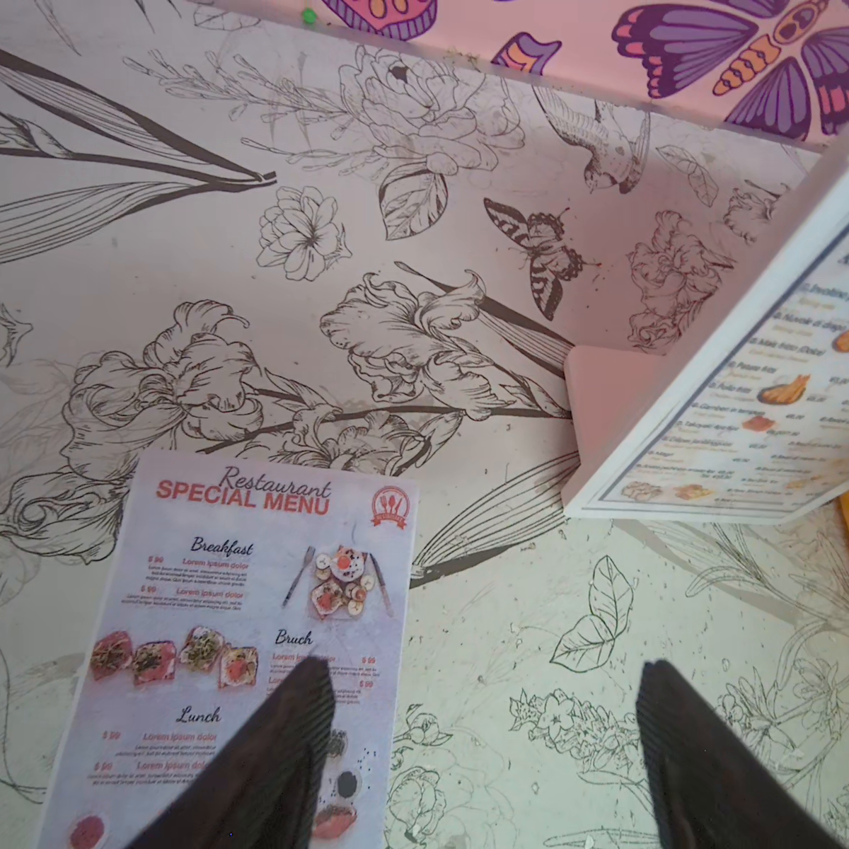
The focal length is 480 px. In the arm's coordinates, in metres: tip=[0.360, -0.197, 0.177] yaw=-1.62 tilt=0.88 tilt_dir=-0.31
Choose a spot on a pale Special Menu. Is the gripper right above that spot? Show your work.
Pale Special Menu: pixel (263, 555)
Where the gripper would land: (393, 642)
Offset right in the picture ≈ -0.067 m
Offset up in the picture ≈ 0.038 m
Picture right, in the arm's axes = (cos(yaw), sin(yaw)) = (cos(-1.62), sin(-1.62)) = (-0.049, -0.999)
Picture up, in the arm's axes = (-sin(yaw), cos(yaw)) = (0.999, -0.049)
Move = offset right · picture right + offset up · picture up = -0.067 · (-0.049, -0.999) + 0.038 · (0.999, -0.049) = (0.041, 0.065) m
New position = tip + move = (0.360, -0.197) + (0.041, 0.065) = (0.401, -0.132) m
Length of the move = √(0.041² + 0.065²) = 0.077 m
Lined up (within 0.02 m)? 0.077 ≥ 0.02, so no
